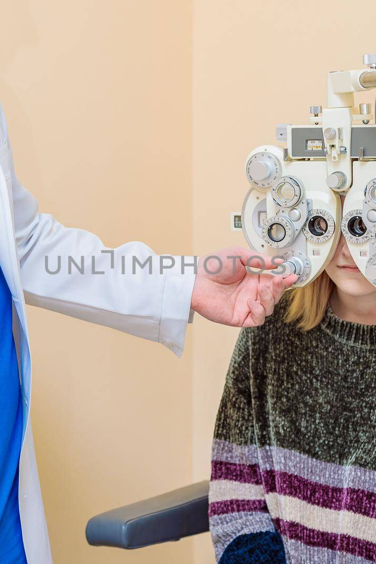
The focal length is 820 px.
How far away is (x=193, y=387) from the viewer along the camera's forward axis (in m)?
2.23

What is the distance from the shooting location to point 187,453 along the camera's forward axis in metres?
2.25

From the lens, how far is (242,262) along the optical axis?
1299 mm

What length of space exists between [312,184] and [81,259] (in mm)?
395

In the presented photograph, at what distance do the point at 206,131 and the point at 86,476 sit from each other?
0.90 meters

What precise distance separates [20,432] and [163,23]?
3.81ft

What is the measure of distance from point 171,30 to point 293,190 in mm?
945

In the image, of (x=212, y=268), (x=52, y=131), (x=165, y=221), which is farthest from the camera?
(x=165, y=221)

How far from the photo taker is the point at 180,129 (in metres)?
2.10

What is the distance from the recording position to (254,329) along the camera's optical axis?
4.91ft

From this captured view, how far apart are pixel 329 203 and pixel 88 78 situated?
2.68ft

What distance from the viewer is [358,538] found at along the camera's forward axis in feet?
4.47

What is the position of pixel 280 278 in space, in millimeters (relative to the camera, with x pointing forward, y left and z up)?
(1236, -138, 5)

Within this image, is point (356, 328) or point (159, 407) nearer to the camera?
point (356, 328)

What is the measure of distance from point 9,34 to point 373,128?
830 mm

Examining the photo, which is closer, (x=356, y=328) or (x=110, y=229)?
(x=356, y=328)

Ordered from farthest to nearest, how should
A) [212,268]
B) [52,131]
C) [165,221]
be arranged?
[165,221] > [52,131] > [212,268]

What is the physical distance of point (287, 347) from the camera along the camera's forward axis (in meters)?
1.46

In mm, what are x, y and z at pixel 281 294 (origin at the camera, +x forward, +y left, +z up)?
(1279, -144, -18)

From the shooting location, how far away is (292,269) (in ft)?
4.11

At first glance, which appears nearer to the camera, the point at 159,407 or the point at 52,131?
the point at 52,131

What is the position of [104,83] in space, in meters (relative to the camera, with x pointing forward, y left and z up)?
(1.87, 0.19, 0.45)

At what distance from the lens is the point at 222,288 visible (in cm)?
134
